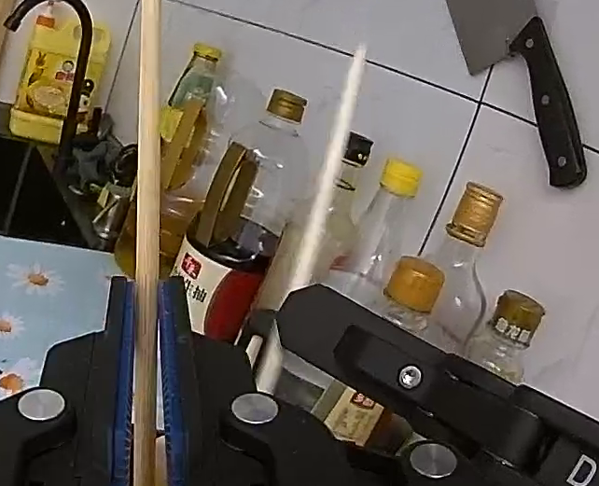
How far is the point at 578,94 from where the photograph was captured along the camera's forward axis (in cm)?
37.9

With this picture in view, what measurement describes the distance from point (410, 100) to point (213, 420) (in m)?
0.46

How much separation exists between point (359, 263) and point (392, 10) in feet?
0.80

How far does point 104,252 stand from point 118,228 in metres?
0.04

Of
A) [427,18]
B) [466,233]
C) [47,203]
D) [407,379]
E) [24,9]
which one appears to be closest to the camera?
[407,379]

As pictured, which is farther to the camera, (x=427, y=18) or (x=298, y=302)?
(x=427, y=18)

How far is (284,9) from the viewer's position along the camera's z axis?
2.147ft

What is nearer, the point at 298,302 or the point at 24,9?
the point at 298,302

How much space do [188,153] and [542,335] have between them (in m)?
0.41

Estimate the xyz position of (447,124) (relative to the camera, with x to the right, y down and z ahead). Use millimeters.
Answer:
(128, -94, 472)

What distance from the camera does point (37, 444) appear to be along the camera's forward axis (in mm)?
72

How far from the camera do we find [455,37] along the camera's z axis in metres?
0.46

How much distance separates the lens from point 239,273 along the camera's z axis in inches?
21.11

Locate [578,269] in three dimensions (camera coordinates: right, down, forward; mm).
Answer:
(200, 25, 376)

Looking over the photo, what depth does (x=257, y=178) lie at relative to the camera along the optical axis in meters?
0.54

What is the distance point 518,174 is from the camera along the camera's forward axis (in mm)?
418

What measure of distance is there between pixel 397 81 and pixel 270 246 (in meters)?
0.19

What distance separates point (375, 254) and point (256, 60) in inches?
13.77

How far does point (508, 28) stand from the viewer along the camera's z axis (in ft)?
1.34

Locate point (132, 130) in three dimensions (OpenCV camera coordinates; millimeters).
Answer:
(-286, -194, 949)

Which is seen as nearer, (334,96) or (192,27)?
(334,96)

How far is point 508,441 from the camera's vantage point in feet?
0.33

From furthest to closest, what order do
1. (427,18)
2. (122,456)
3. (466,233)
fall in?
(427,18) > (466,233) > (122,456)
